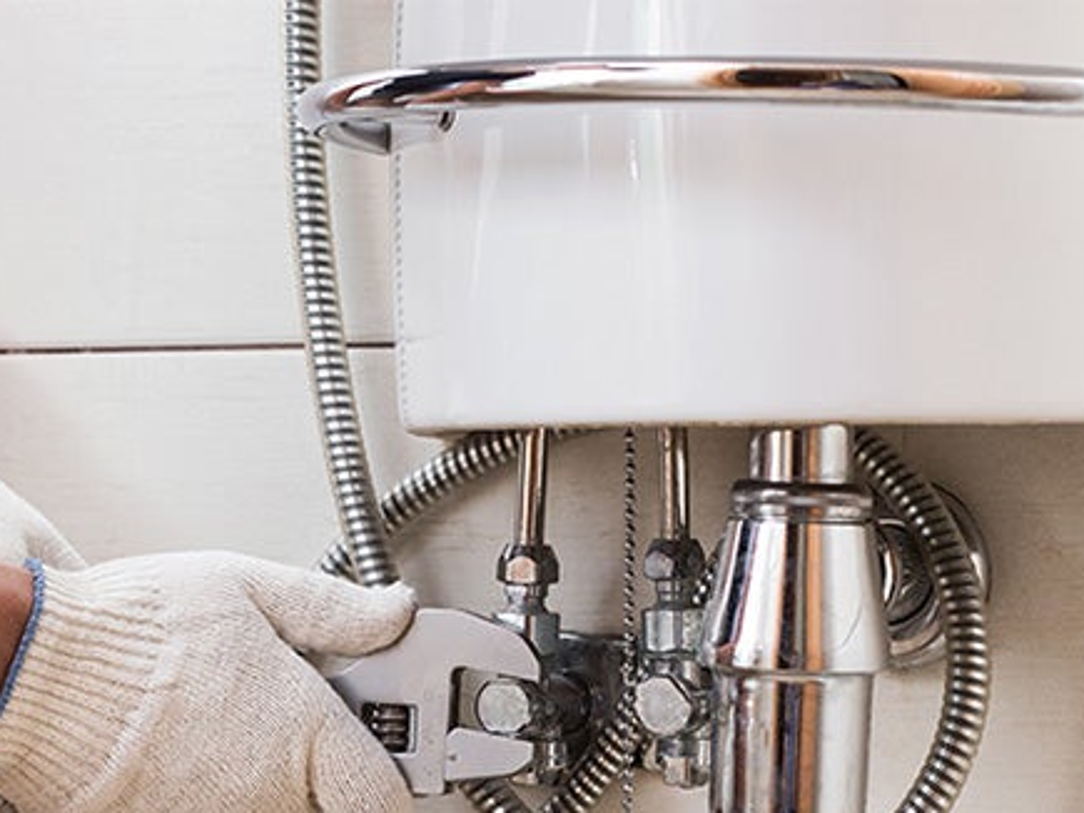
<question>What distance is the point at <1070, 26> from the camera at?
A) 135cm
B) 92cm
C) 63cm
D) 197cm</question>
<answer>B</answer>
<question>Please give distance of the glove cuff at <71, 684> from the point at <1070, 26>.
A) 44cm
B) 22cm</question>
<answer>A</answer>
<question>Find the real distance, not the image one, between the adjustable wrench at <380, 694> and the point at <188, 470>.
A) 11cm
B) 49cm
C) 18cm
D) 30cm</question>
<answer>C</answer>
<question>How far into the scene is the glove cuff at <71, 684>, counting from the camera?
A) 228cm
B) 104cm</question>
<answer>B</answer>
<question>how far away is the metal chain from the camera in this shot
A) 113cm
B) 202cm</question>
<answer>A</answer>
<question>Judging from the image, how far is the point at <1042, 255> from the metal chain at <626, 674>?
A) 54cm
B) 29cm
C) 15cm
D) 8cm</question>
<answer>B</answer>
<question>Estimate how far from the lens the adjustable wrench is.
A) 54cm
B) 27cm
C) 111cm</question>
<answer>C</answer>
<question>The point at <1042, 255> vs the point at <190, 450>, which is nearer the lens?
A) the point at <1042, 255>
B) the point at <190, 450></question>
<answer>A</answer>
